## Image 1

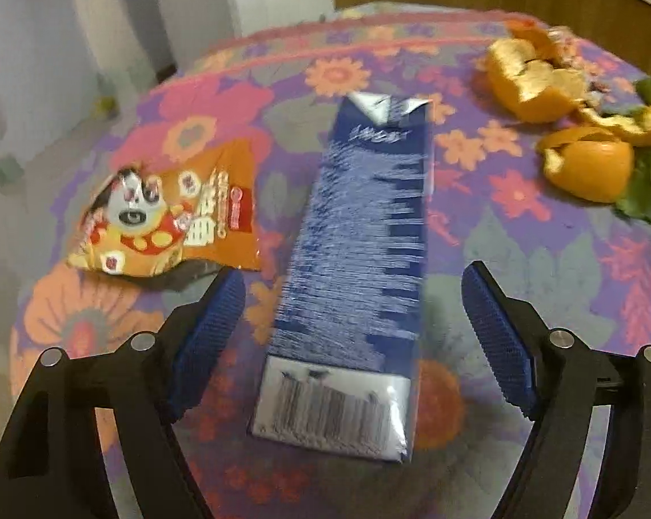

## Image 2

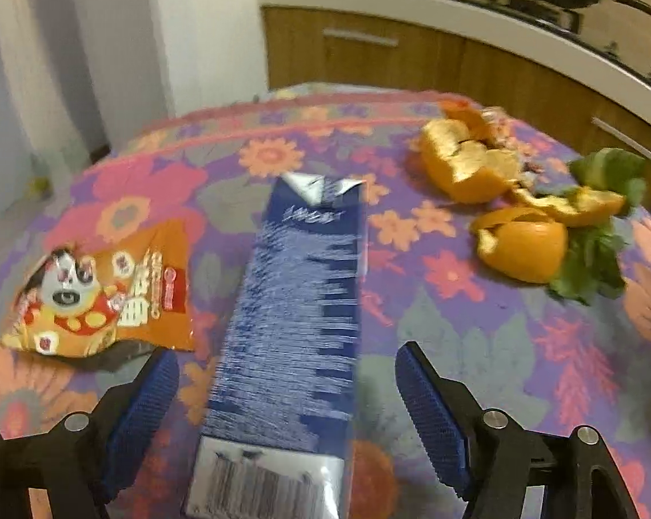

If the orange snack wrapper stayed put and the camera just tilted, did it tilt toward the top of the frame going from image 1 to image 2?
yes
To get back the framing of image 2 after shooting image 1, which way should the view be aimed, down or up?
up
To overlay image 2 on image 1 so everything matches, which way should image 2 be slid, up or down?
up
